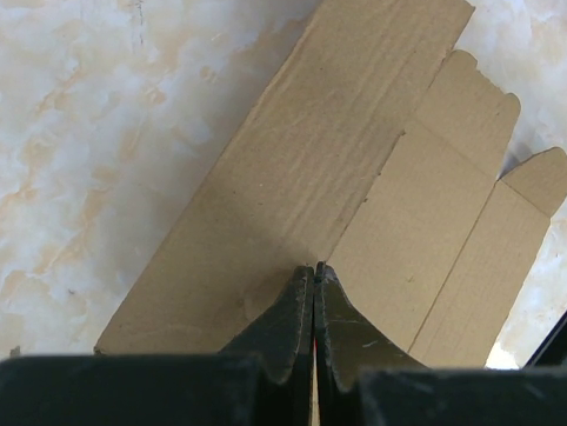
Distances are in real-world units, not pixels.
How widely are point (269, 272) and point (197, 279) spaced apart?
0.075ft

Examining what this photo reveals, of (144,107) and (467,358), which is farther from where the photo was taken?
(467,358)

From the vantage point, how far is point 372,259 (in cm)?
25.3

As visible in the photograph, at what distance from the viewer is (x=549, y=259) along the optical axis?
294 millimetres

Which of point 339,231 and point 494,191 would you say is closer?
point 339,231

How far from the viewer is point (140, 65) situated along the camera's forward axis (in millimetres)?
235

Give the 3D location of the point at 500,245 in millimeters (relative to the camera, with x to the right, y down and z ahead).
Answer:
(132, 20, 272)

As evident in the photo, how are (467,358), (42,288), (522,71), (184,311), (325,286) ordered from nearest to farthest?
(325,286) < (184,311) < (42,288) < (467,358) < (522,71)

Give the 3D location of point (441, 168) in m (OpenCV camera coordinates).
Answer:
(0.093, -0.026, 0.265)

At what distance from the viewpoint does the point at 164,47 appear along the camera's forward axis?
0.780ft

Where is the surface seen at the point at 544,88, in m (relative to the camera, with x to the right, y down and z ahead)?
(0.174, -0.083, 0.295)

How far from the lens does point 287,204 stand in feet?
0.491

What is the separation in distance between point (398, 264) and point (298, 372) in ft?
0.650

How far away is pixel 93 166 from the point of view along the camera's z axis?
228 millimetres

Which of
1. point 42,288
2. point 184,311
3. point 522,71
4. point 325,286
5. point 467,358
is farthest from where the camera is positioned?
point 522,71

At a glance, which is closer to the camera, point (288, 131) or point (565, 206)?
point (288, 131)

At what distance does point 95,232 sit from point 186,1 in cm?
12.6

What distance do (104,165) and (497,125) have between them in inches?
8.82

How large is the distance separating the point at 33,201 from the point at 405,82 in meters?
0.176

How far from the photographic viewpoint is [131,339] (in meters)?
0.140

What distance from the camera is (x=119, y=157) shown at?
0.231m

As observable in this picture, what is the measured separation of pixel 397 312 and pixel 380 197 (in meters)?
0.066

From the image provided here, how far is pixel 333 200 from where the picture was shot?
0.499ft
